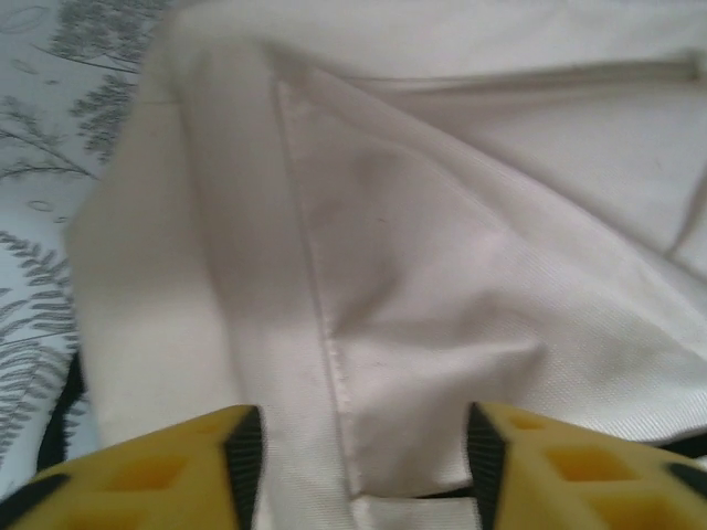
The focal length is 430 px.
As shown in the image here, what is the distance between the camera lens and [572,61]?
0.600 feet

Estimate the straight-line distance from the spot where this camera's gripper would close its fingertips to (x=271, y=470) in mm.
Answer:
75

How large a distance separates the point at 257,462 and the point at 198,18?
141 millimetres

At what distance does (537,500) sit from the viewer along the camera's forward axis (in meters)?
0.060

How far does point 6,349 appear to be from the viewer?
17.2 cm

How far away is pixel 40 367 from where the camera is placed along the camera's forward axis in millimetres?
175

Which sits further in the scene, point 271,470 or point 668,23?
point 668,23

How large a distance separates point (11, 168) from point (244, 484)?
6.88 inches

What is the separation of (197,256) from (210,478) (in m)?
0.103

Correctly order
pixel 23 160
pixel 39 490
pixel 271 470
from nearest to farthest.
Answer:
pixel 39 490 < pixel 271 470 < pixel 23 160

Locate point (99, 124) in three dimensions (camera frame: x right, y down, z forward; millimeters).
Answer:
(-114, -62, 188)

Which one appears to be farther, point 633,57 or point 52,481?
point 633,57

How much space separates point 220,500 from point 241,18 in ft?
0.488

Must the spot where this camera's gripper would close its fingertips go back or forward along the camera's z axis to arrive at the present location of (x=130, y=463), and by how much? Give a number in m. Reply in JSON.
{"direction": "back", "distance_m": 0.024}

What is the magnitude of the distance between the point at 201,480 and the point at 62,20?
21.4 centimetres

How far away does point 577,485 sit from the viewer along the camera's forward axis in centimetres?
6.0

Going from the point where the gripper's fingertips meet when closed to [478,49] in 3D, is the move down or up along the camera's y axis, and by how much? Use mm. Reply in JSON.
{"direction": "up", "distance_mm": 123}

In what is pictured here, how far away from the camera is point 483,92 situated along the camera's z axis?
179 mm

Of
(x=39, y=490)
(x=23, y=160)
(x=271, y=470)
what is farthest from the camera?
(x=23, y=160)

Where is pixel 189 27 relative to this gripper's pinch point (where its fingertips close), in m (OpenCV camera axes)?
(-0.059, -0.116, 0.052)

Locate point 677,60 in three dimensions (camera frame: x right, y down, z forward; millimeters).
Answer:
(148, -95, 197)

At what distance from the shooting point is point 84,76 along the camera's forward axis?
0.187m

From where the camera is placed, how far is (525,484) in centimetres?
6.4

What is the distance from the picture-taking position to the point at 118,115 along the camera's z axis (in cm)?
19.1

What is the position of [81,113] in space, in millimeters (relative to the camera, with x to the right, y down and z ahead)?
(-121, -67, 186)

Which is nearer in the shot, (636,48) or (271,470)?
(271,470)
